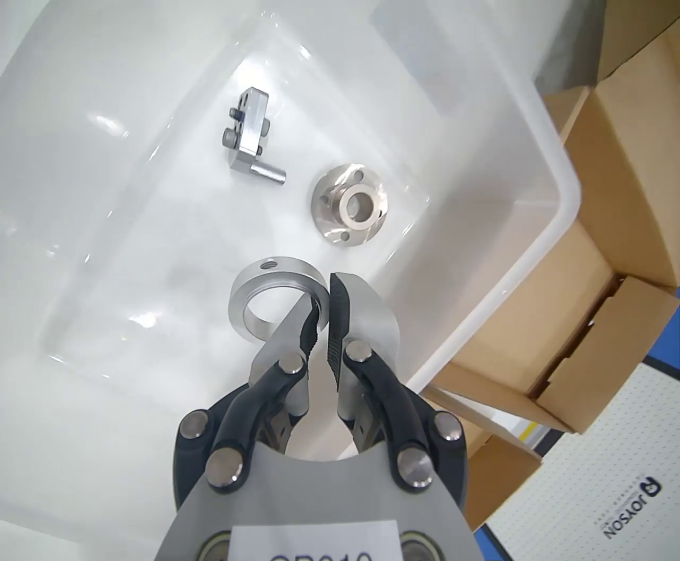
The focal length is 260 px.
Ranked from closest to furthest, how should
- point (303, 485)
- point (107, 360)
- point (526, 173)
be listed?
point (303, 485), point (526, 173), point (107, 360)

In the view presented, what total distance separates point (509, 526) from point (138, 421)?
2272mm

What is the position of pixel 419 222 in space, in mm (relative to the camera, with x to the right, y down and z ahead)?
(73, -44, 208)

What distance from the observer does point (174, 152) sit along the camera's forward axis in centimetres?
15.7

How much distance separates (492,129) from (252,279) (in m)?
0.13

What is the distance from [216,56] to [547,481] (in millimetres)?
2316

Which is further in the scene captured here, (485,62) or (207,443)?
(485,62)

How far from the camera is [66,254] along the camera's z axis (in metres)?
0.16

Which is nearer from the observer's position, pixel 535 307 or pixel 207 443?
pixel 207 443

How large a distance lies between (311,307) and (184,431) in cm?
6.0

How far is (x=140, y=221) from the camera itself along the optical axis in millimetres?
163

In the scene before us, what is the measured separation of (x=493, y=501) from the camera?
291mm

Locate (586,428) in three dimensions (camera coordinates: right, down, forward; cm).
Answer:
(30.3, 17.8, 27.7)

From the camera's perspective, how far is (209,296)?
0.620 feet

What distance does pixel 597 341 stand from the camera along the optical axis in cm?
29.3

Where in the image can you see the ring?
(239, 303)

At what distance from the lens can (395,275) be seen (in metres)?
0.20

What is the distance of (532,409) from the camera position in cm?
27.6
